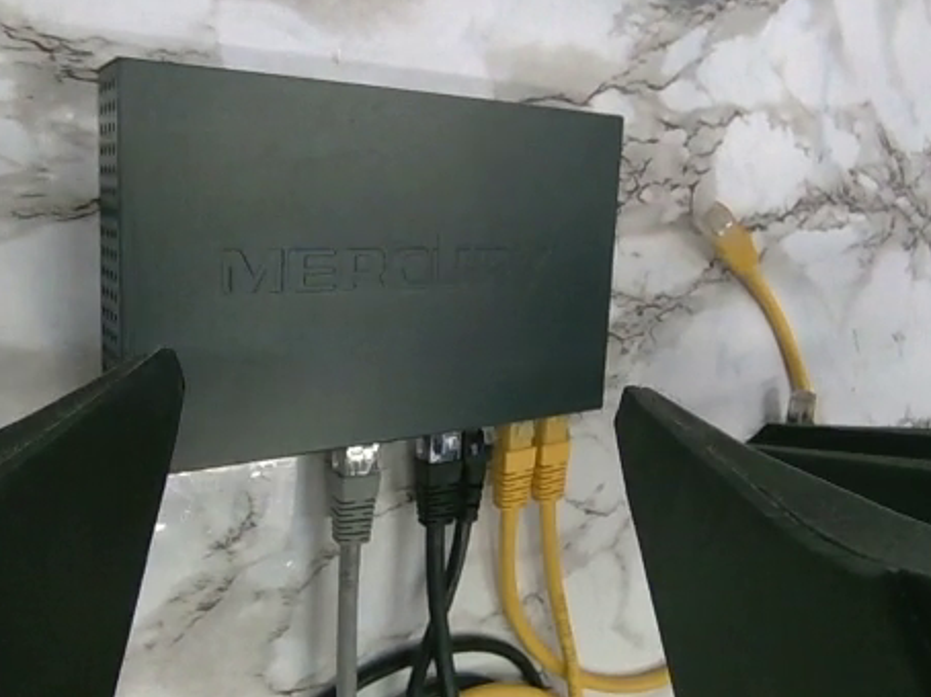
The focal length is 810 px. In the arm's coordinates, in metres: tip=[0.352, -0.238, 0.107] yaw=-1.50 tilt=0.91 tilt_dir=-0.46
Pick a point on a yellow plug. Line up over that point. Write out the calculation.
Yellow plug: at (513, 443)
Where the gripper would land: (256, 351)
Error right in the picture: about 0.092 m
Error up in the picture: about -0.042 m
Picture right, in the arm's axes = (cos(yaw), sin(yaw)) = (cos(-1.50), sin(-1.50)) = (0.071, -0.997)
Picture up, in the arm's axes = (-sin(yaw), cos(yaw)) = (0.997, 0.071)
Move = error right * picture right + error up * picture up = 0.092 * (0.071, -0.997) + (-0.042) * (0.997, 0.071) = (-0.035, -0.095) m
New position = tip + move = (0.352, -0.238) + (-0.035, -0.095) = (0.317, -0.333) m
Distance to move = sqrt((-0.035)^2 + (-0.095)^2) = 0.101 m
Lined up before the move (within 0.02 m)? 0.101 >= 0.02, so no
